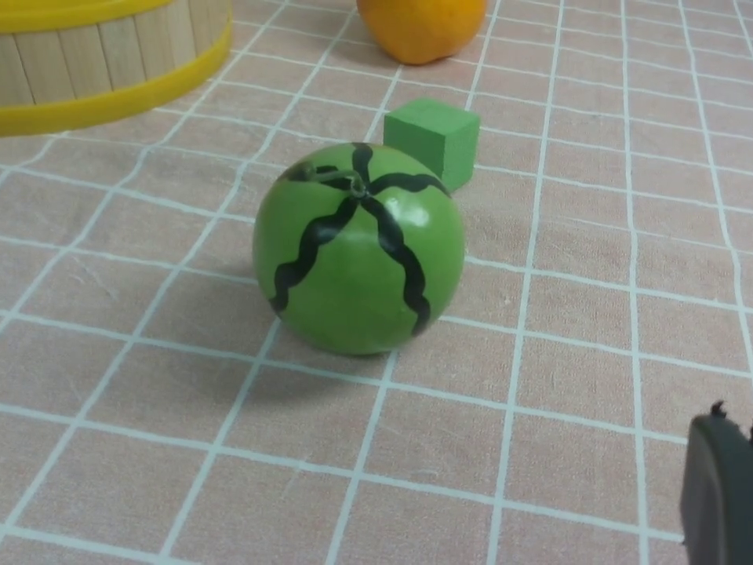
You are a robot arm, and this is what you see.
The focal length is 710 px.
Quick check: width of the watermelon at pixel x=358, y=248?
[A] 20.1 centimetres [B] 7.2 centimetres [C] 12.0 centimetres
[B] 7.2 centimetres
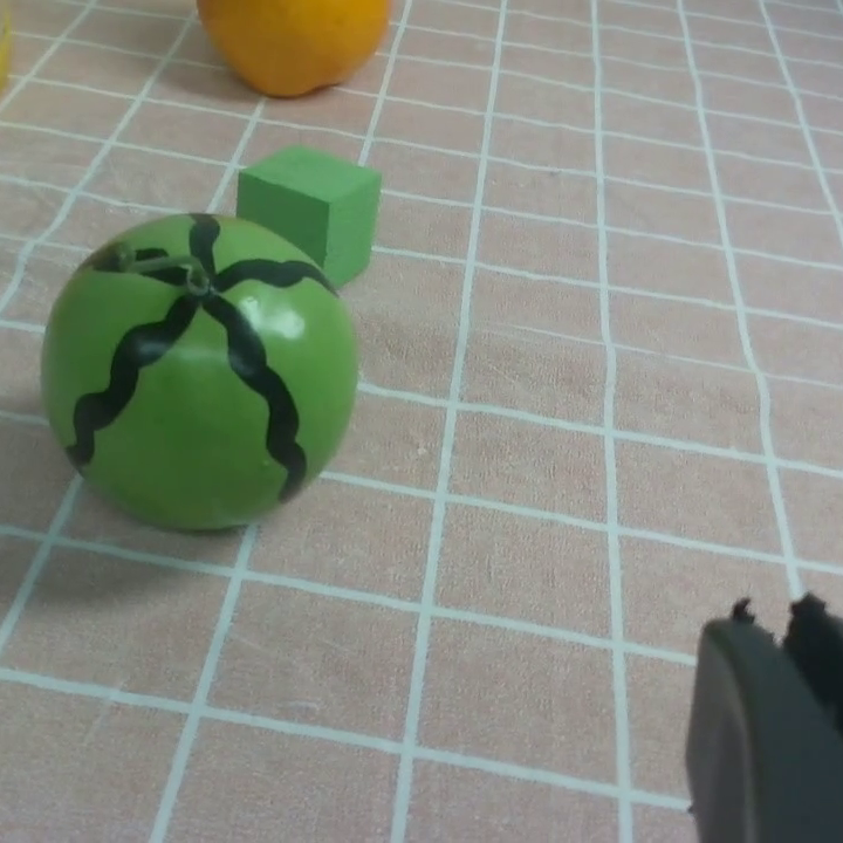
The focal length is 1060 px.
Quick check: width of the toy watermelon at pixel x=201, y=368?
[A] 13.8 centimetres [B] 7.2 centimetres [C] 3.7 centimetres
[B] 7.2 centimetres
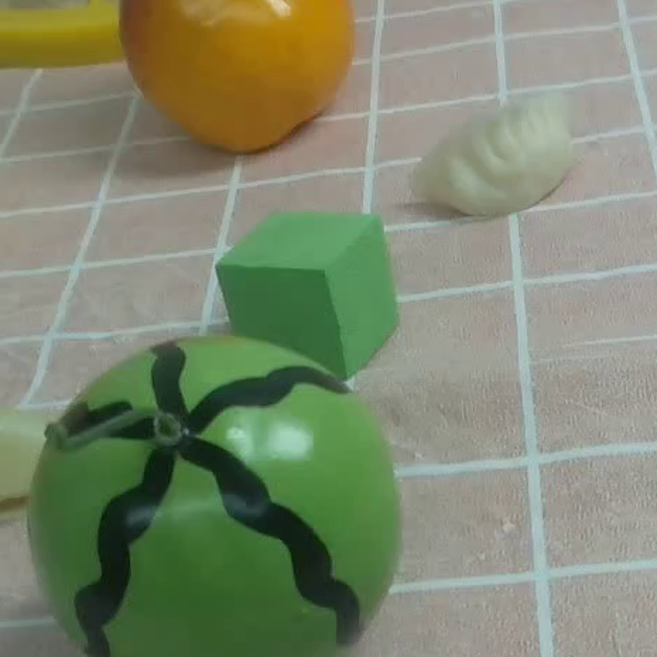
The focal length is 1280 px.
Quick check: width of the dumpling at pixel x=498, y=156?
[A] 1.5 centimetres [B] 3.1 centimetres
[B] 3.1 centimetres
